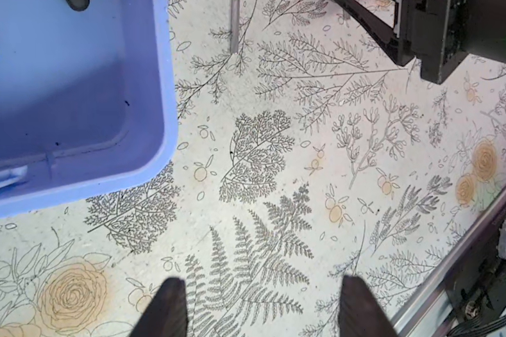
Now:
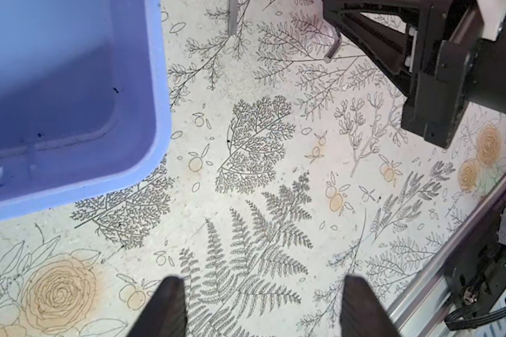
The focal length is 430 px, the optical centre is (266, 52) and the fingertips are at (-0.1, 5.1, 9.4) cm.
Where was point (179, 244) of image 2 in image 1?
[185, 251]
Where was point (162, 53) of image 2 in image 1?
[170, 65]
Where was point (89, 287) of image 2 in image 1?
[100, 290]
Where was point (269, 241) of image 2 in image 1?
[271, 250]
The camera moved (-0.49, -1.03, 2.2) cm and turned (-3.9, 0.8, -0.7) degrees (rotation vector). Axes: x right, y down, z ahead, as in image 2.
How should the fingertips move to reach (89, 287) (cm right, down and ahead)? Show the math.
Same point in image 1: (100, 290)
Lens distortion: small
With the camera's turn undone = (100, 290) rotated by (3.9, -0.8, 0.7) degrees = (96, 252)
Parallax in y = 252 - 287 = -35 px
Pixels from centre = 252 - 52 = 200 px
Depth = (focal length * move down - pixels from centre * move ahead) / parallax = (430 * (-1.03) - 200 * 2.2) / (-35) = (-442.9 - 440) / (-35) = -882.9 / (-35) = 25.2 cm
Right of the camera ~ -10.3 cm
Down from the camera ~ 12.8 cm
Offset = (right, down, depth) - fingertips = (-10.3, 12.8, 25.2) - (-0.1, 5.1, 9.4) = (-10.2, 7.7, 15.8) cm
Between the fingers? no
